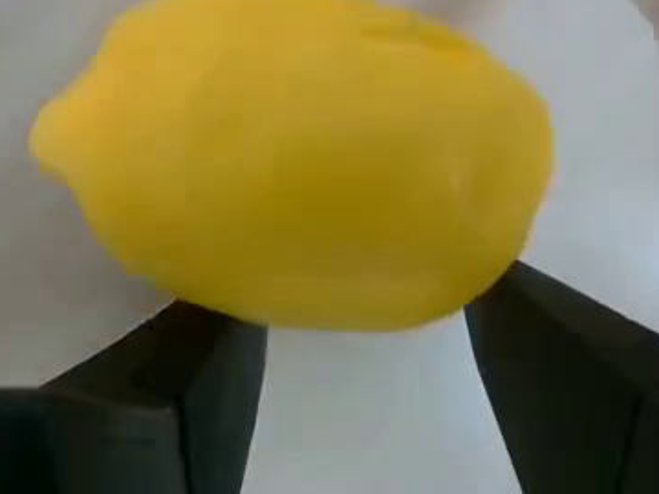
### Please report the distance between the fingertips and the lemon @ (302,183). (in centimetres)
3.7 centimetres.

